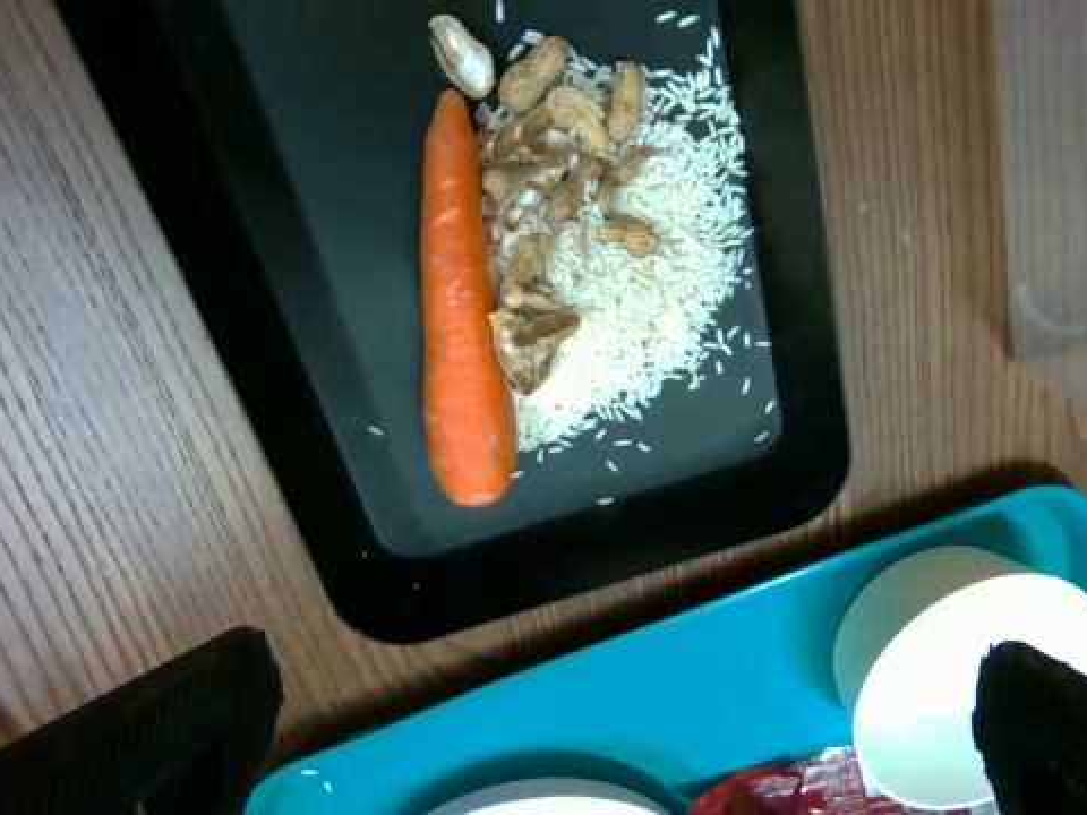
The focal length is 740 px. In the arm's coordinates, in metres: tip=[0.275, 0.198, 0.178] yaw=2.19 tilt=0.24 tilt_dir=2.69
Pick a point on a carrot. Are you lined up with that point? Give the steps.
Carrot: at (465, 306)
Spot straight below the gripper: (523, 352)
Gap right in the picture ~ -0.018 m
Gap up in the picture ~ 0.016 m
Picture right, in the arm's axes = (cos(yaw), sin(yaw)) = (cos(2.19), sin(2.19)) = (-0.580, 0.814)
Picture up, in the arm's axes = (-sin(yaw), cos(yaw)) = (-0.814, -0.580)
Move = gap right * picture right + gap up * picture up = -0.018 * (-0.580, 0.814) + 0.016 * (-0.814, -0.580) = (-0.003, -0.024) m
Target = tip + move = (0.275, 0.198) + (-0.003, -0.024) = (0.272, 0.174) m
Distance to move = sqrt((-0.003)**2 + (-0.024)**2) = 0.024 m
Lined up (within 0.02 m)? 0.024 >= 0.02, so no
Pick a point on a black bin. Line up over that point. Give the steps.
Black bin: at (334, 453)
Spot straight below the gripper: (523, 352)
Gap right in the picture ~ -0.067 m
Gap up in the picture ~ -0.041 m
Picture right, in the arm's axes = (cos(yaw), sin(yaw)) = (cos(2.19), sin(2.19)) = (-0.580, 0.814)
Picture up, in the arm's axes = (-sin(yaw), cos(yaw)) = (-0.814, -0.580)
Move = gap right * picture right + gap up * picture up = -0.067 * (-0.580, 0.814) + (-0.041) * (-0.814, -0.580) = (0.072, -0.031) m
Target = tip + move = (0.275, 0.198) + (0.072, -0.031) = (0.347, 0.167) m
Distance to move = sqrt(0.072**2 + (-0.031)**2) = 0.078 m
Already lined up (within 0.02 m)? 0.078 >= 0.02, so no
